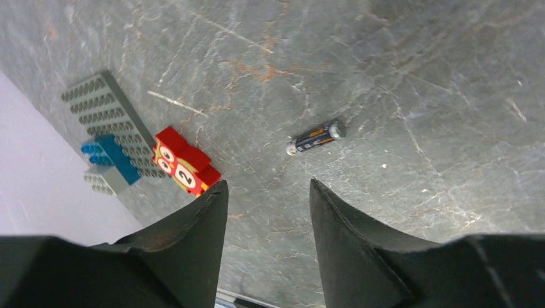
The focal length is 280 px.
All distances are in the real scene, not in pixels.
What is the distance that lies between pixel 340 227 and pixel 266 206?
0.585 feet

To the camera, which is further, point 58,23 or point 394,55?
point 58,23

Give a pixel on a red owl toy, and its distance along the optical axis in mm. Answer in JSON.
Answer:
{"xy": [186, 168], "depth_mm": 259}

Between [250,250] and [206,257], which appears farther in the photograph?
[250,250]

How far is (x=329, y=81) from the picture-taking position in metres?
0.150

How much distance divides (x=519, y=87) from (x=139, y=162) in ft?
1.110

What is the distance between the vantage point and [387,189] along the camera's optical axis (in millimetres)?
172

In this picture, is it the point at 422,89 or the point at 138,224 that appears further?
the point at 138,224

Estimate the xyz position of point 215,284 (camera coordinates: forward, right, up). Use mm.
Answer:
(112, -23, -53)

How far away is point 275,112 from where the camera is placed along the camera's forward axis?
18.4cm

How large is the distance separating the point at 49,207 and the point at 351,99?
57.1 cm

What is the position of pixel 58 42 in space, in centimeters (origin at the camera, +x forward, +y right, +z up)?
(28.6, -22.1, 11.7)

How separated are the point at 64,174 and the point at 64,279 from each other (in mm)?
593

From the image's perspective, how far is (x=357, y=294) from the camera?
68 millimetres

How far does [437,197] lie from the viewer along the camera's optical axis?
6.17 inches

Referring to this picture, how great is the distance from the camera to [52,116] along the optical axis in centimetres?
44.3

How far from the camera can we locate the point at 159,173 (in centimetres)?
32.0

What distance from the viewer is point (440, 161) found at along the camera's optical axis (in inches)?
5.64
